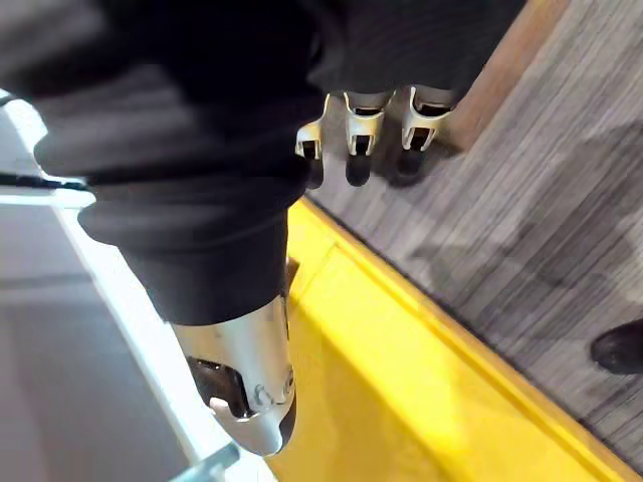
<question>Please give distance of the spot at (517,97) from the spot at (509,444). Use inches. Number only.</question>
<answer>21.0</answer>
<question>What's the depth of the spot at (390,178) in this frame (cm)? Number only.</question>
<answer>65.8</answer>
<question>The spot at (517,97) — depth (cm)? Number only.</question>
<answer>52.2</answer>
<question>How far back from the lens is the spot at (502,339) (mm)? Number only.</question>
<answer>544</answer>
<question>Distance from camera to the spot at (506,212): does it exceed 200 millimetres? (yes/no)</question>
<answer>Yes</answer>
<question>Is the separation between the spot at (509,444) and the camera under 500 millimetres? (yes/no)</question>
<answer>Yes</answer>
